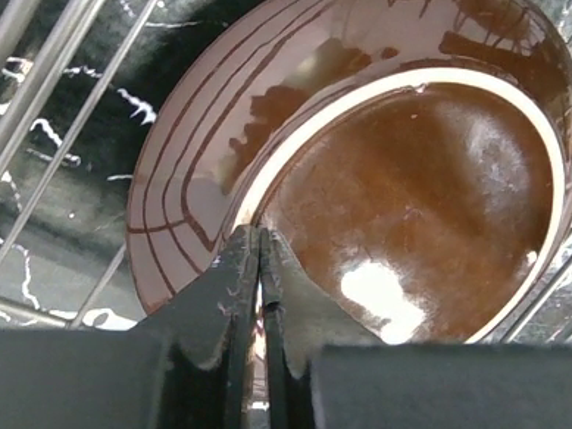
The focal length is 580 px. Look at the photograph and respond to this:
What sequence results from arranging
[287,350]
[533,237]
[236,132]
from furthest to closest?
1. [533,237]
2. [236,132]
3. [287,350]

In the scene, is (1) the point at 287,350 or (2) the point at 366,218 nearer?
(1) the point at 287,350

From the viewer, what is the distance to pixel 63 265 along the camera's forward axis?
19.2 centimetres

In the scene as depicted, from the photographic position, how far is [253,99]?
14.5cm

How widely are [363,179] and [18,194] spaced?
10.6cm

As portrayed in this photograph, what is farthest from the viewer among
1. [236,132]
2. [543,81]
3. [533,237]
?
[533,237]

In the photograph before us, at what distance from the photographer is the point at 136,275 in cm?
16.2

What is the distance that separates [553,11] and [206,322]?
0.18m

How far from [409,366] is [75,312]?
0.19 metres

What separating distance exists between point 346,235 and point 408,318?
40 millimetres

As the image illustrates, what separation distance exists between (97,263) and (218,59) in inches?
3.45

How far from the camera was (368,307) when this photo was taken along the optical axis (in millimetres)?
174

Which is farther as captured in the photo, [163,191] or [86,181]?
[86,181]

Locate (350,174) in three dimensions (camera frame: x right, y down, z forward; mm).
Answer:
(17, -11, 153)

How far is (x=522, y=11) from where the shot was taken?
16.4 cm

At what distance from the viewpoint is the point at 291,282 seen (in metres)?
0.11

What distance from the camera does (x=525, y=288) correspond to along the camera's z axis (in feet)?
0.65

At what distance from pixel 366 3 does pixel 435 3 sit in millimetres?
20

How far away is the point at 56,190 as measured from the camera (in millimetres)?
178

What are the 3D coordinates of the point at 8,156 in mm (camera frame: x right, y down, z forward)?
(-84, -17, 168)

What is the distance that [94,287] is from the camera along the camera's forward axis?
19.9cm

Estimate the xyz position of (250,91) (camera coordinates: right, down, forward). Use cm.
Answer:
(-0.9, -3.2, 14.5)

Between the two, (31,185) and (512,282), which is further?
(512,282)
